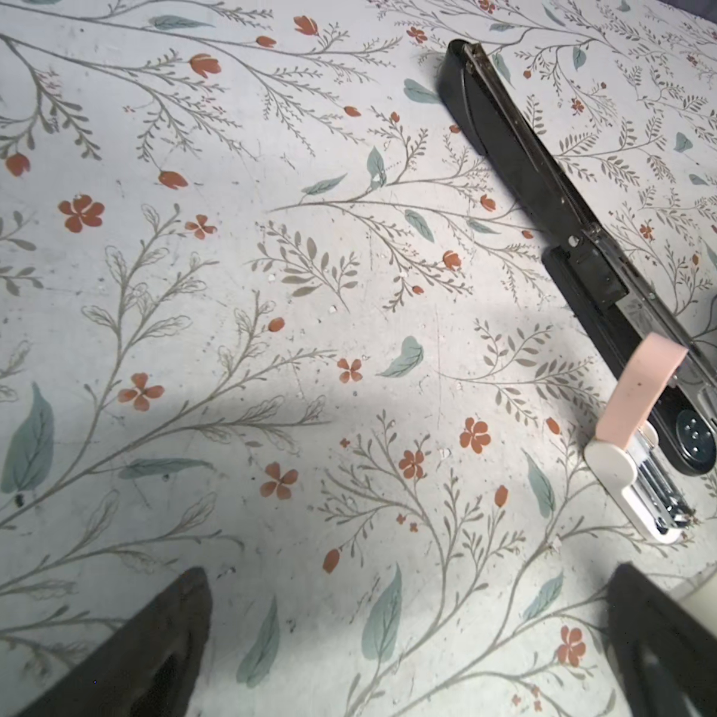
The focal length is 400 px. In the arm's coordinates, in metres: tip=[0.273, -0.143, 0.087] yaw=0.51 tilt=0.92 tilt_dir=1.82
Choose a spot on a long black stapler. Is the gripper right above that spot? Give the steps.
Long black stapler: at (549, 205)
Where the gripper would land: (344, 573)
Error right in the image ≈ 0.112 m
Error up in the image ≈ 0.187 m
Image right, in the arm's axes = (cos(yaw), sin(yaw)) = (cos(0.51), sin(0.51)) = (0.873, 0.488)
Image up, in the arm's axes = (-sin(yaw), cos(yaw)) = (-0.488, 0.873)
Move = error right * image right + error up * image up = 0.112 * (0.873, 0.488) + 0.187 * (-0.488, 0.873) = (0.007, 0.218) m
Target = tip + move = (0.273, -0.143) + (0.007, 0.218) = (0.280, 0.075) m
Length of the move = sqrt(0.007^2 + 0.218^2) = 0.218 m
Lined up (within 0.02 m)? 0.218 >= 0.02, so no
